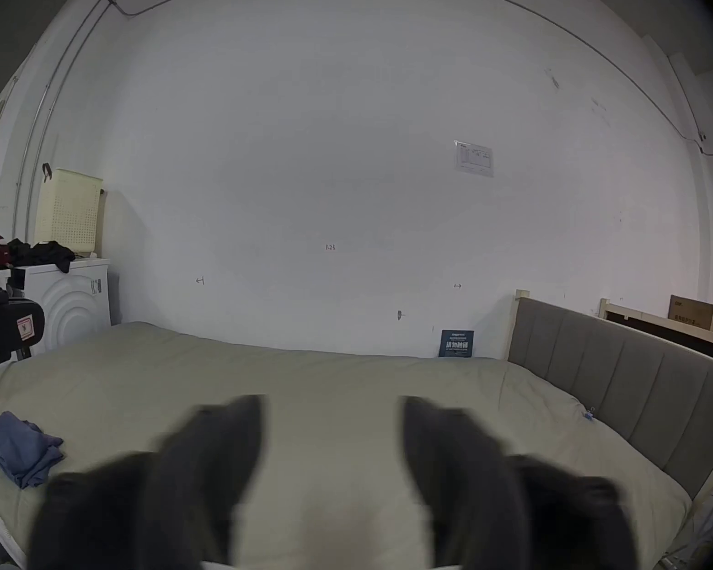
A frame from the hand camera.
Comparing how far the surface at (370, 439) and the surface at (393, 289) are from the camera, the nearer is the surface at (370, 439).
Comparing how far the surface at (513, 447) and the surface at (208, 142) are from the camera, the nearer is the surface at (513, 447).
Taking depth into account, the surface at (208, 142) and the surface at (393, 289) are 46.6 in apart.
